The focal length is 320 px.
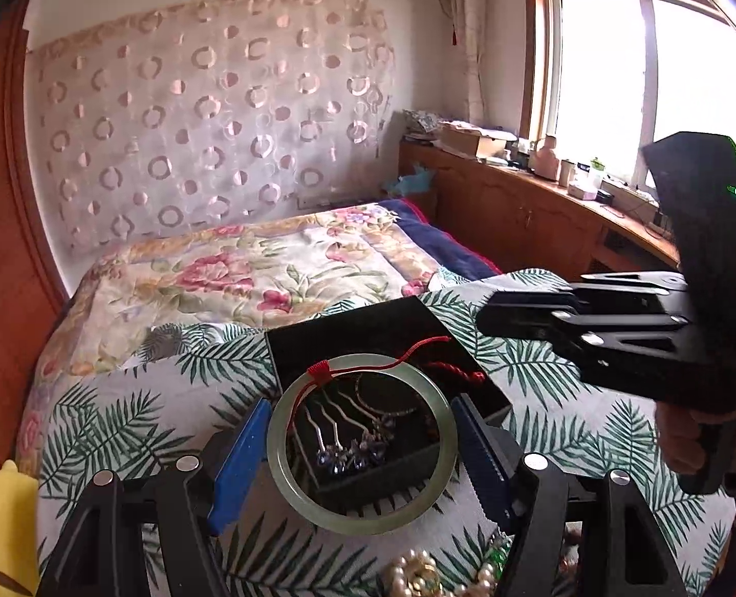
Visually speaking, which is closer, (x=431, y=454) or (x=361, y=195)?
(x=431, y=454)

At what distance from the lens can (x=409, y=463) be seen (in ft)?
0.491

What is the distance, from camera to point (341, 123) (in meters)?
1.813

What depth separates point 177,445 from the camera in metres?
0.193

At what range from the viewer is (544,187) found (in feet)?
3.989

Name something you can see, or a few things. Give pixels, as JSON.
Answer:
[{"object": "jade bangle", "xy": [362, 446]}]

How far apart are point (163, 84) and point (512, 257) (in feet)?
7.123

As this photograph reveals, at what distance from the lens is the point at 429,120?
6.109 ft

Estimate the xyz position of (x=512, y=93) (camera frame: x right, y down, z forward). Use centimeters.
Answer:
(92.2, -133.0, 154.3)

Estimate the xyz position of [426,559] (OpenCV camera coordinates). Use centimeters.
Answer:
(3.6, 15.4, 13.7)

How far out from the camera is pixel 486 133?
1.491 metres

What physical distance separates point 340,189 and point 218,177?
0.818 m

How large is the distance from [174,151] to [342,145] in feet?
3.492

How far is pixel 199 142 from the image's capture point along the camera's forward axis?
1493 mm

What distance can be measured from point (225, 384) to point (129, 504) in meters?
0.211

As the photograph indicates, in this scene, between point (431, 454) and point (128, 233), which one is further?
point (128, 233)

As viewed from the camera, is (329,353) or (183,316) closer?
(329,353)

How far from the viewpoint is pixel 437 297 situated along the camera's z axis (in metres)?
0.364
